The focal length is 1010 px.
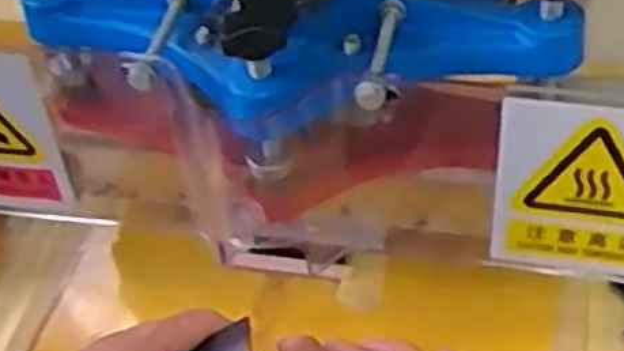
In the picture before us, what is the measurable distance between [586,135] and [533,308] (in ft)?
0.454

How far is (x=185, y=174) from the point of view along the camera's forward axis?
0.539 metres

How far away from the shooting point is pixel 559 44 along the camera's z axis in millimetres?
448

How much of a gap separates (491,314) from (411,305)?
42 millimetres

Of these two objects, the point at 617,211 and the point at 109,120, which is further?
the point at 109,120

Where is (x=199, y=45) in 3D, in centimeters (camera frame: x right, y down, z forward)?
(-5.1, -5.9, 46.5)

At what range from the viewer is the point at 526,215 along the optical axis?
1.463ft

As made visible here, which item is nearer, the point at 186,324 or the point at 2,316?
the point at 186,324

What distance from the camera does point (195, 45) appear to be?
1.529ft

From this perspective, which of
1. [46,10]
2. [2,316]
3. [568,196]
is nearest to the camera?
[568,196]

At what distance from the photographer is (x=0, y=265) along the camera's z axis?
58.3 cm

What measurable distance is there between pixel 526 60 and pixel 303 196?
4.80 inches

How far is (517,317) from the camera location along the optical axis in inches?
20.33

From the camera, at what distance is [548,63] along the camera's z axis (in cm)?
45.5

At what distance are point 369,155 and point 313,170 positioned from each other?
1.16 inches

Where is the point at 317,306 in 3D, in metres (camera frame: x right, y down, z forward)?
(0.003, 0.069, 0.532)

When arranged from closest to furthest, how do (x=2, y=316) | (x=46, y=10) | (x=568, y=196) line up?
(x=568, y=196) → (x=46, y=10) → (x=2, y=316)

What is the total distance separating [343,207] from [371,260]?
3.4cm

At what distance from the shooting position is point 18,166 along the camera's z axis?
49.8cm

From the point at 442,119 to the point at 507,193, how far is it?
84 mm

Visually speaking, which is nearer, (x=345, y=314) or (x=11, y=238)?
(x=345, y=314)

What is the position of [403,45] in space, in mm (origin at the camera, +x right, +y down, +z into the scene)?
(41, -58, 457)

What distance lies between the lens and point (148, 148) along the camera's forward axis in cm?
53.4
